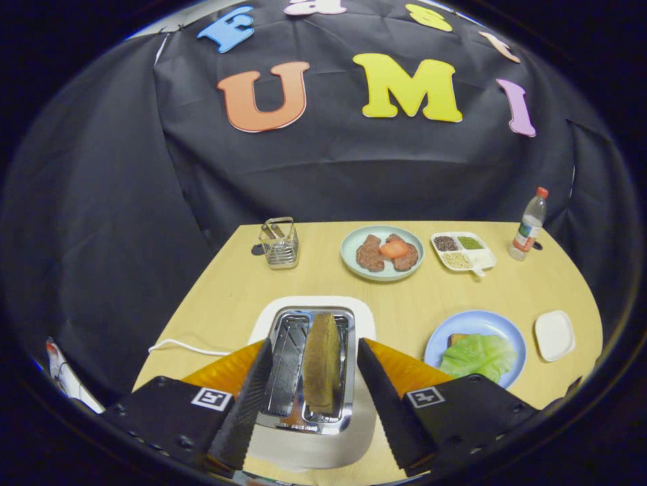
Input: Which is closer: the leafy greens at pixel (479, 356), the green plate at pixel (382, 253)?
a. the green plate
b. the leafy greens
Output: b
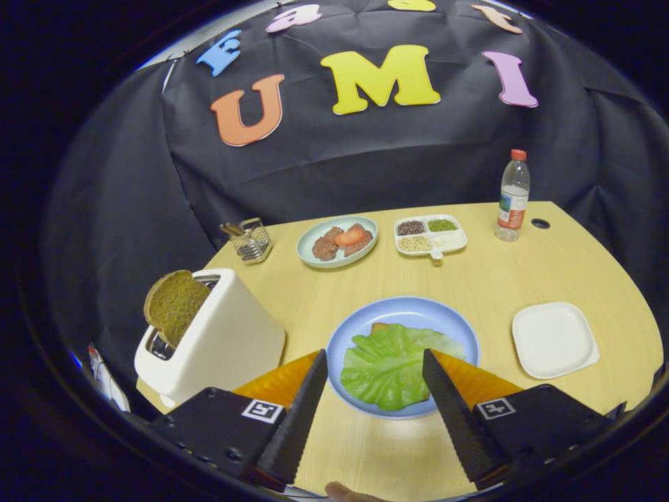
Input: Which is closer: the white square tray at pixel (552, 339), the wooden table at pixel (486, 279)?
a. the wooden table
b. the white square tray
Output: b
